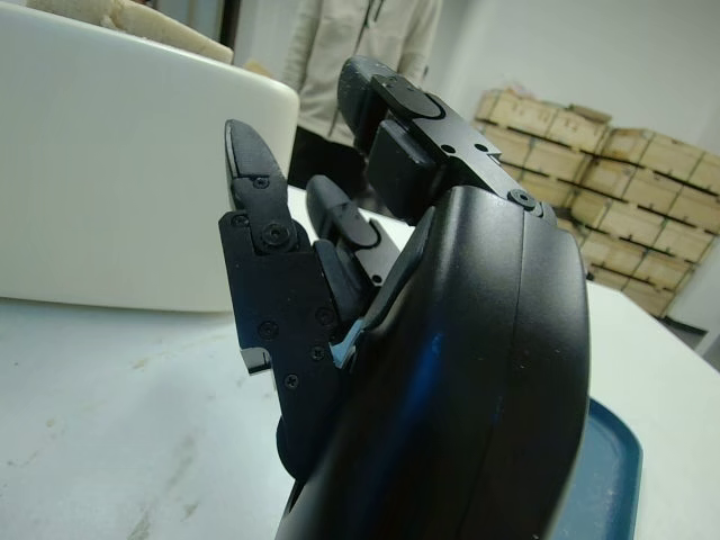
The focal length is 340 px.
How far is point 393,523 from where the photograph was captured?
5.0 centimetres

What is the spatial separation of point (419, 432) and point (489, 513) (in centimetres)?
1.4

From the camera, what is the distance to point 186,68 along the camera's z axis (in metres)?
0.186

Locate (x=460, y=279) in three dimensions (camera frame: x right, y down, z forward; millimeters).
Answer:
(19, 2, 59)

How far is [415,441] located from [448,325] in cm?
1.8

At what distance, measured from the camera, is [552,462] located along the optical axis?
5.1 cm

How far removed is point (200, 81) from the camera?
19.2cm

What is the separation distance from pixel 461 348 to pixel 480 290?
0.036 feet

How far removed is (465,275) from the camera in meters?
0.060

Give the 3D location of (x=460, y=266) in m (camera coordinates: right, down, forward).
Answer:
(0.020, 0.000, 0.061)

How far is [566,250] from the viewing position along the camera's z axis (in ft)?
0.227

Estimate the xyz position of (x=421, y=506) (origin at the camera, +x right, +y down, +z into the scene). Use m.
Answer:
(0.010, 0.035, 0.049)

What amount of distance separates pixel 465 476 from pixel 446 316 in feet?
0.076

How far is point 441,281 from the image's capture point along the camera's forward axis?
59mm

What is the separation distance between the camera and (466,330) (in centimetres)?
5.6

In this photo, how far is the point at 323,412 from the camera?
0.223ft
